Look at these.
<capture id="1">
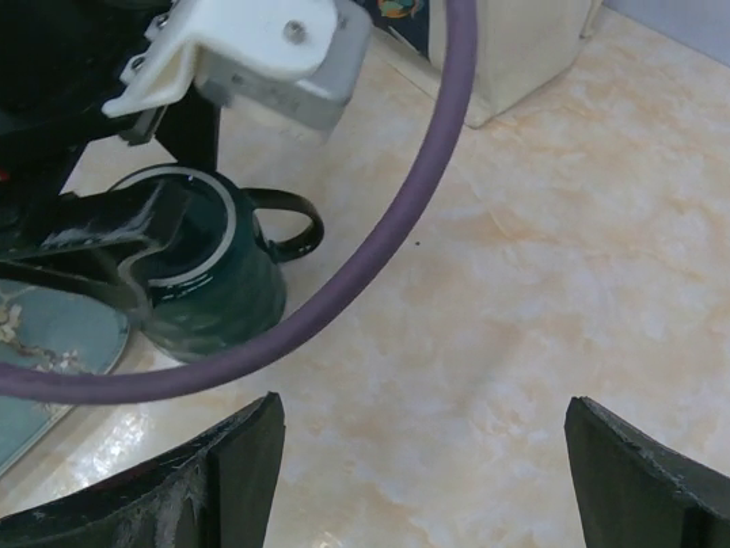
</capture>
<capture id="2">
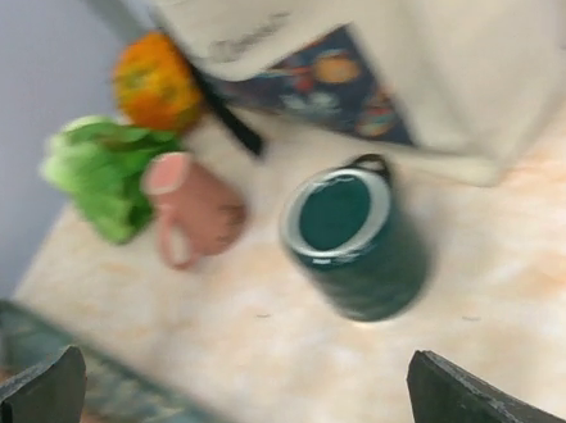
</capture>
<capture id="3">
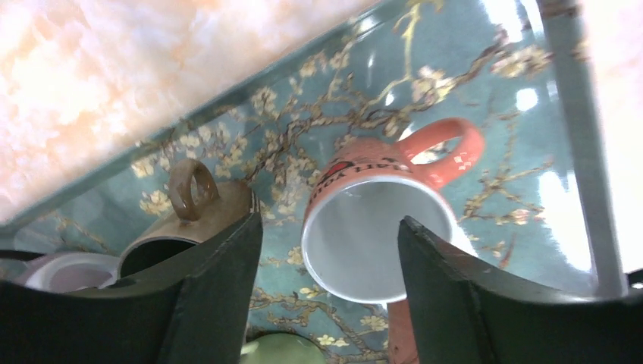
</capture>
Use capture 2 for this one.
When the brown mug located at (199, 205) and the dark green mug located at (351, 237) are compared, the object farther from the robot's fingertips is the brown mug.
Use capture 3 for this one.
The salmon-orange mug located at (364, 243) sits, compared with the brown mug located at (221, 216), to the right in the photo.
